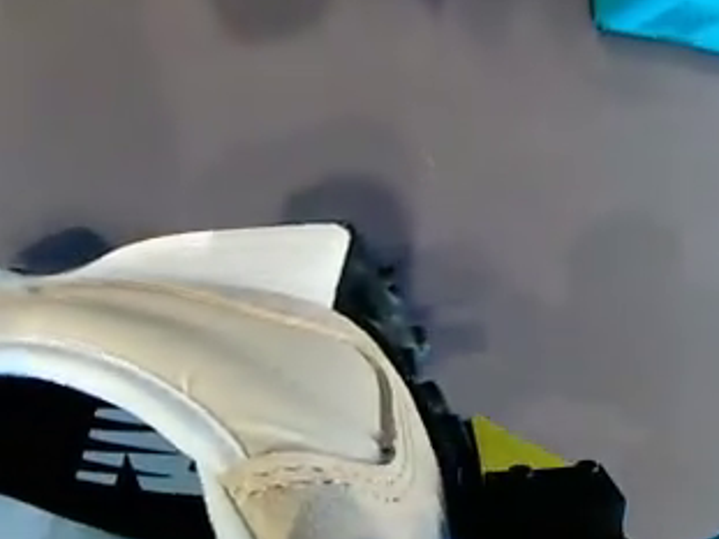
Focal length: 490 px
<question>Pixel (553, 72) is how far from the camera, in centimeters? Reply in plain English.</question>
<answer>The distance from the camera to pixel (553, 72) is 24.1 centimeters.</answer>
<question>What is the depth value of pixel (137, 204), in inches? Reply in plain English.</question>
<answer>Relative to the camera, pixel (137, 204) sits at a depth of 9.8 inches.</answer>
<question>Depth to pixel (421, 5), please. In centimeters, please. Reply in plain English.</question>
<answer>Relative to the camera, pixel (421, 5) sits at a depth of 23.4 centimeters.</answer>
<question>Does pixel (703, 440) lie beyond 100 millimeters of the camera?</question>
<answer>yes</answer>
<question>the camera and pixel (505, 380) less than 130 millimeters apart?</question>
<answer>no</answer>
